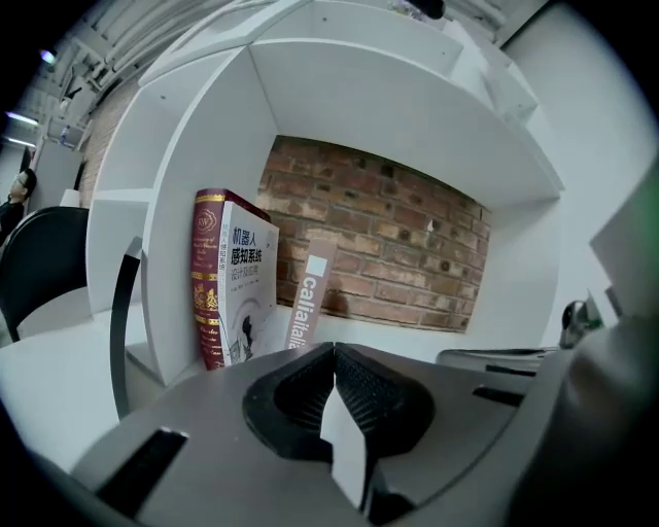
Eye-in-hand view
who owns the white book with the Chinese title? Can't tell from the photo.
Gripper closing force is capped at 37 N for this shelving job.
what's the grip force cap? 37 N
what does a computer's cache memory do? It keeps frequently used data close to the processor so it can be accessed faster.
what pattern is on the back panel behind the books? It has a brick pattern in reddish-brown tones.
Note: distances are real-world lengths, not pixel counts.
If I drew a straight line from the spot at pixel (266,342) to the spot at pixel (316,292), how long would it be? No need to be exact. 21 cm
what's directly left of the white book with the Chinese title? A dark red book spine with gold decoration is right next to it on the left.
